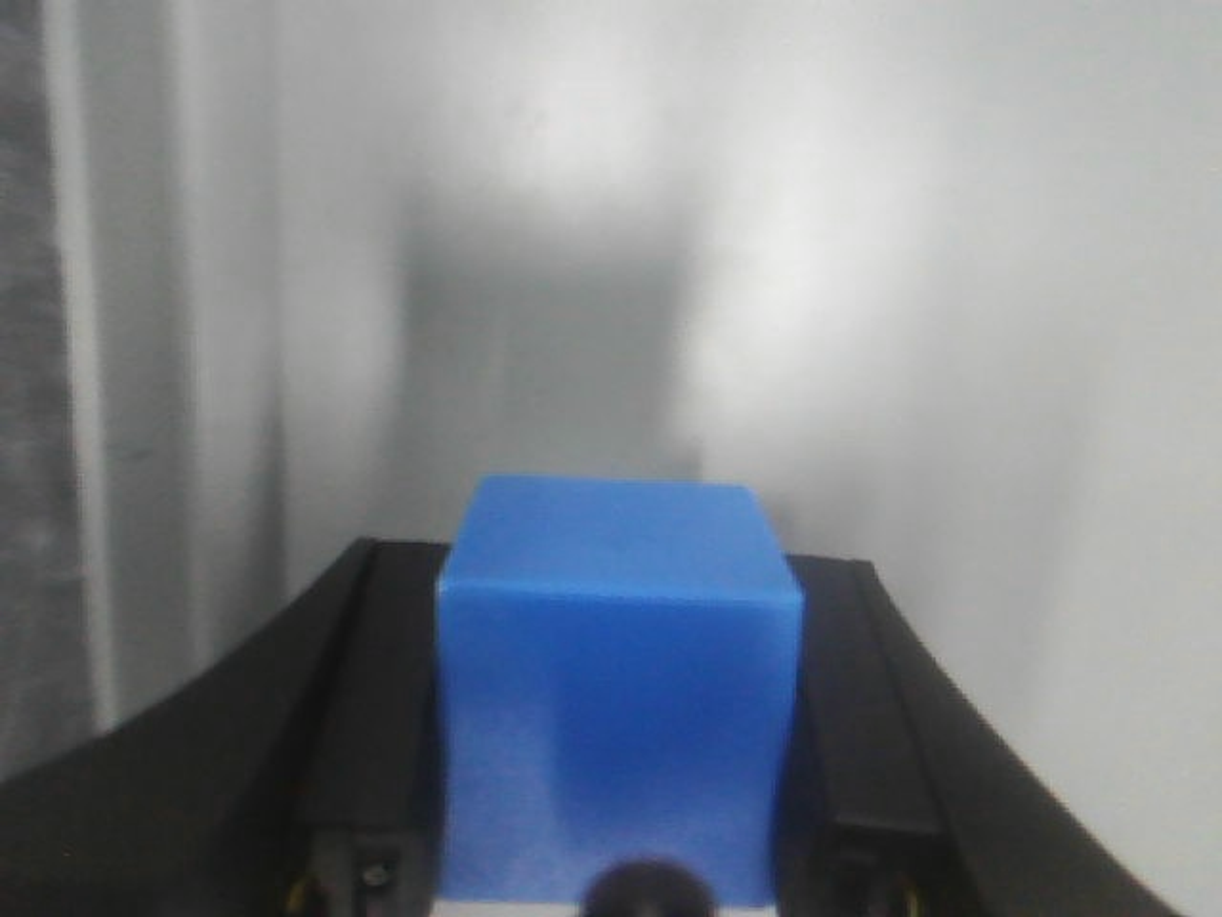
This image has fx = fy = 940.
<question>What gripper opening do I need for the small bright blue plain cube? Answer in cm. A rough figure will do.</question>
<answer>Approx. 3 cm.</answer>
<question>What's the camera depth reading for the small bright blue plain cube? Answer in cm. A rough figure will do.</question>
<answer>Approx. 9 cm.</answer>
